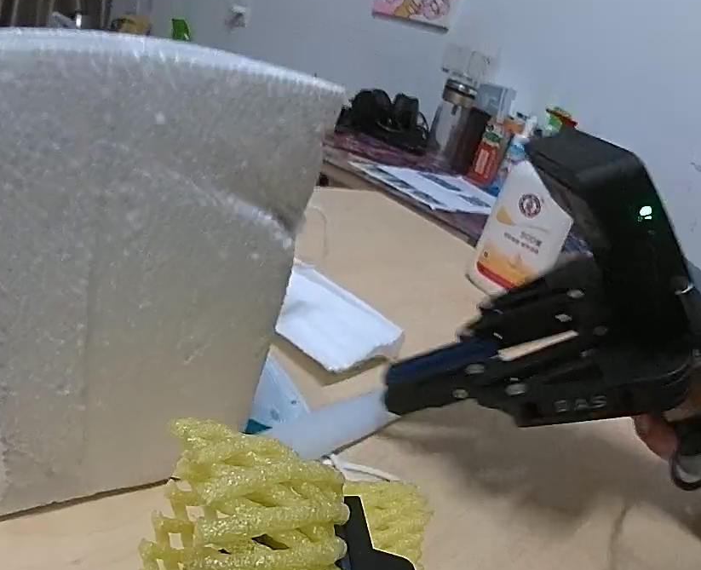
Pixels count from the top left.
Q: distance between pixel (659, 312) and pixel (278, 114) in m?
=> 0.162 m
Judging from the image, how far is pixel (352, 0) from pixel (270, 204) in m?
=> 1.668 m
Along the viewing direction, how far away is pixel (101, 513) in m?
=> 0.168 m
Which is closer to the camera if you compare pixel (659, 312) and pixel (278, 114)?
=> pixel (278, 114)
